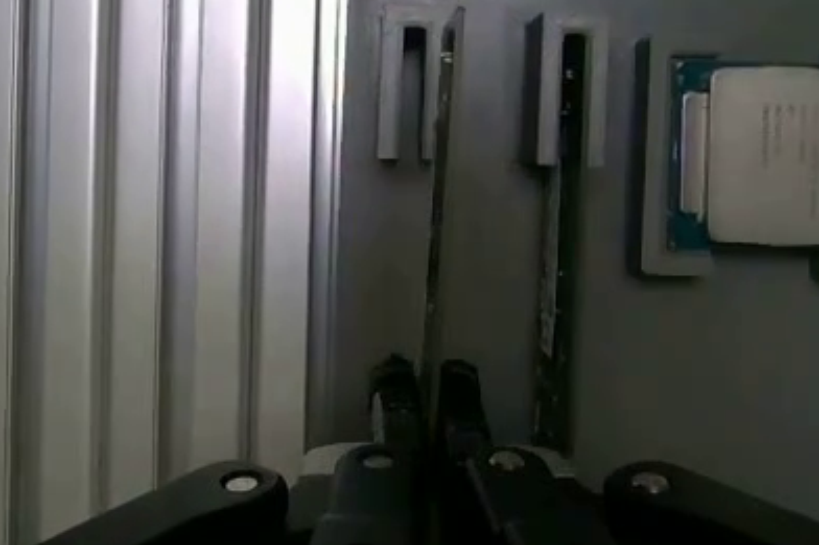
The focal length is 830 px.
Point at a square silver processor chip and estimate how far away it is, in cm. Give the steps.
Pixel: (786, 126)
Endpoints: (781, 67), (781, 245)
Apparent size = 245 - 67 = 178 px
Actual size ≈ 4.0 cm
Depth = focal length × actual size / apparent size = 830 × 4.0 / 178 = 18.7 cm
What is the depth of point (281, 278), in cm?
21.3
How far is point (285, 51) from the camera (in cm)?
21.3
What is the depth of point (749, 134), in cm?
18.6
